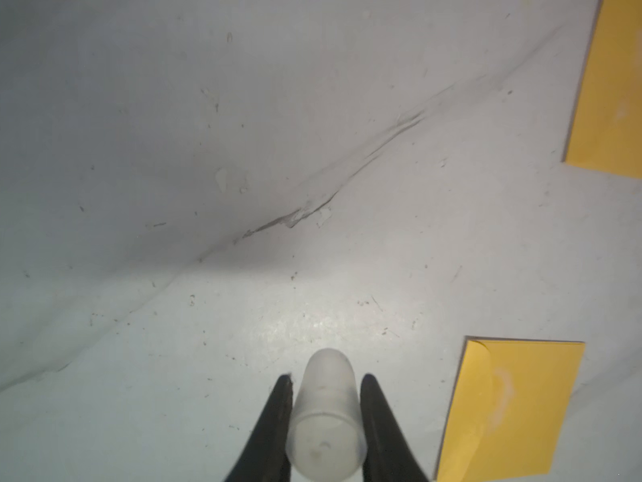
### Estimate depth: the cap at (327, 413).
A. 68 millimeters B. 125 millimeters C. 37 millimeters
A

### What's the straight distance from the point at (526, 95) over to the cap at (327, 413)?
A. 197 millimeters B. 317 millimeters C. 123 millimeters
A

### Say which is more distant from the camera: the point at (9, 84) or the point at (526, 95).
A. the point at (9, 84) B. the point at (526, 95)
B

